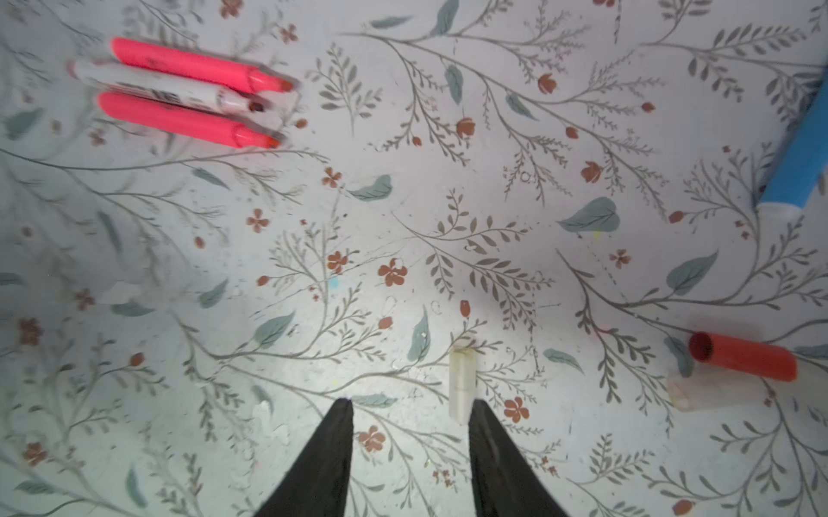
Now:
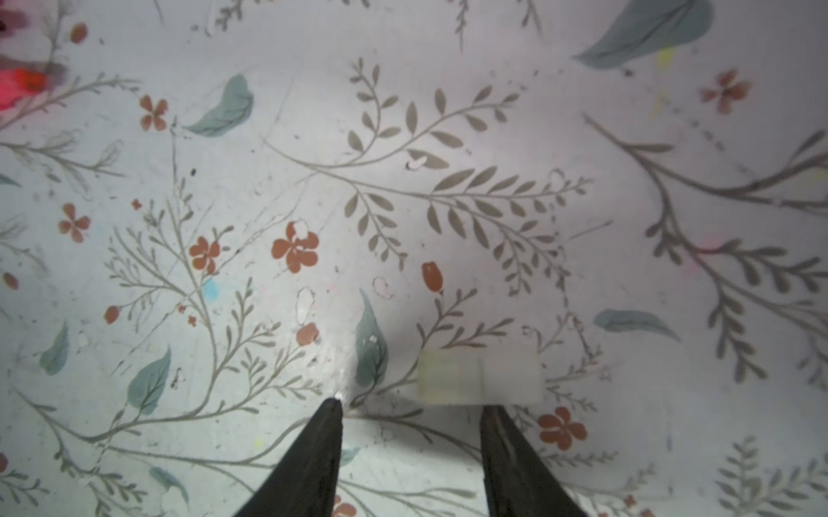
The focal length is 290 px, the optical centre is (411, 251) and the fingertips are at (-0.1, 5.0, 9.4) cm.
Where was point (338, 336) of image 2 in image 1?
[403, 328]
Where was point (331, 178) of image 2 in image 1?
[423, 242]
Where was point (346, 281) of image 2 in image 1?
[416, 298]
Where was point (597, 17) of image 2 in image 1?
[570, 207]
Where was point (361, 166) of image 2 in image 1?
[441, 240]
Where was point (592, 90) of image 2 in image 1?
[562, 239]
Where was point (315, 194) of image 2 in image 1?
[411, 247]
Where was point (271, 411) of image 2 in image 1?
[349, 364]
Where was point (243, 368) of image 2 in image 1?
[339, 333]
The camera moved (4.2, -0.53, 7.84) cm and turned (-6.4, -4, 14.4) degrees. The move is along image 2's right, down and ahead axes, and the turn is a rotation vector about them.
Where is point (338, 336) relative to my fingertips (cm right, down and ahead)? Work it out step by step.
In image 1: (403, 328)
Lens distortion: small
Without the rotation = (403, 328) rotated by (6.4, 4, -14.4) degrees = (438, 292)
Parallax in x = 438 - 338 = 100 px
Pixels from centre = 438 - 411 = 27 px
Depth = (focal length * move right - pixels from centre * move ahead) / parallax = (290 * 4.2 - 27 * 7.84) / 100 = (1218 - 211.68) / 100 = 1006.32 / 100 = 10.1 cm
Right of the camera ~ -2.6 cm
Down from the camera ~ 2.8 cm
From the fingertips = (right, down, depth) - fingertips = (-2.6, 2.8, 10.1) - (-0.1, 5.0, 9.4) = (-2.5, -2.2, 0.7) cm
Between the fingers? no
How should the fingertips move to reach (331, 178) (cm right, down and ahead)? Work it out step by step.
In image 1: (423, 242)
Lens distortion: small
Without the rotation = (423, 242) rotated by (6.4, 4, -14.4) degrees = (437, 204)
Parallax in x = 437 - 331 = 106 px
Pixels from centre = 437 - 411 = 26 px
Depth = (focal length * move right - pixels from centre * move ahead) / parallax = (290 * 4.2 - 26 * 7.84) / 106 = (1218 - 203.84) / 106 = 1014.16 / 106 = 9.6 cm
Right of the camera = (x - centre x) * depth / focal length = (331 - 411) * 9.6 / 290 = -2.6 cm
Down from the camera = (y - centre y) * depth / focal length = (178 - 251) * 9.6 / 290 = -2.4 cm
From the fingertips = (right, down, depth) - fingertips = (-2.6, -2.4, 9.6) - (-0.1, 5.0, 9.4) = (-2.5, -7.4, 0.2) cm
Between the fingers? no
